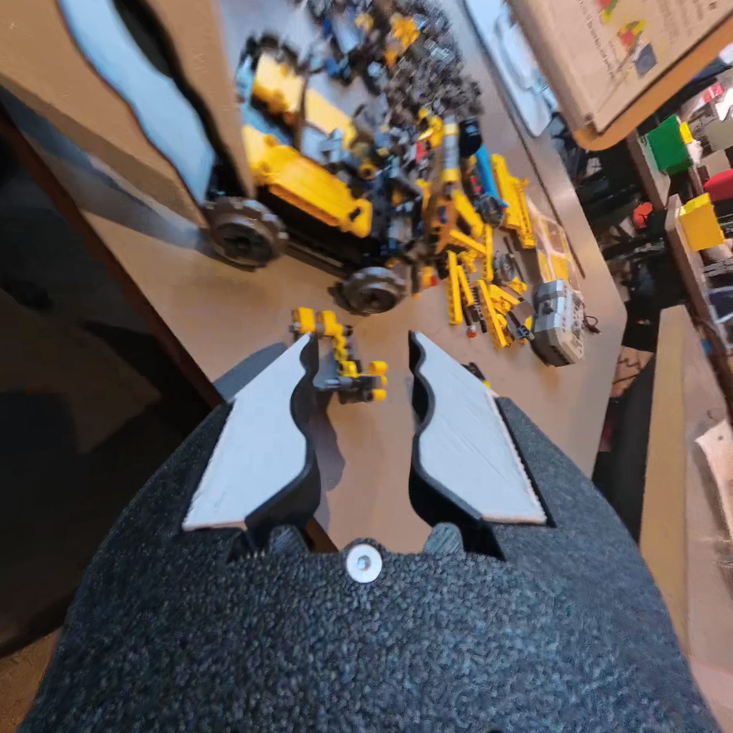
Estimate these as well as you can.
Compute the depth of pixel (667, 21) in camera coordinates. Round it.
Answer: 40 cm
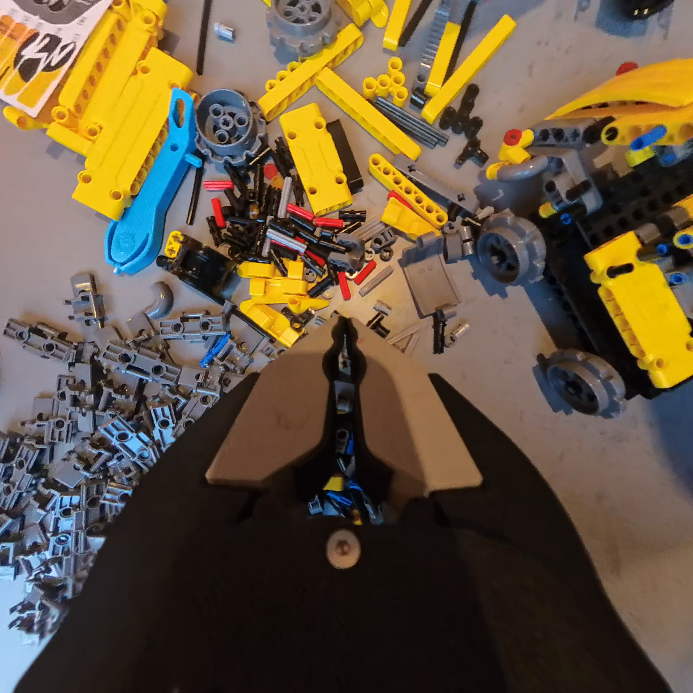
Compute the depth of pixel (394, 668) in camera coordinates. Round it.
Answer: 4 cm
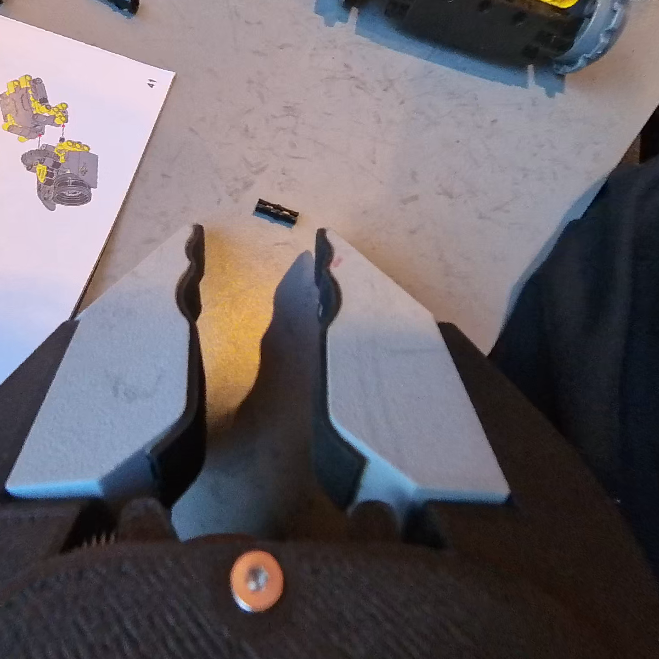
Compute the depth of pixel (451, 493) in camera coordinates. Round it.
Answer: 7 cm
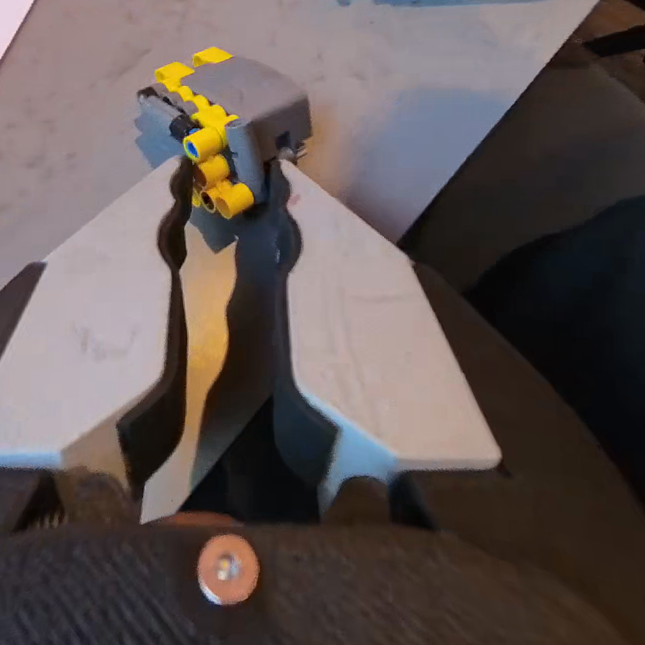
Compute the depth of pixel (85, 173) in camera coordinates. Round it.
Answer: 14 cm
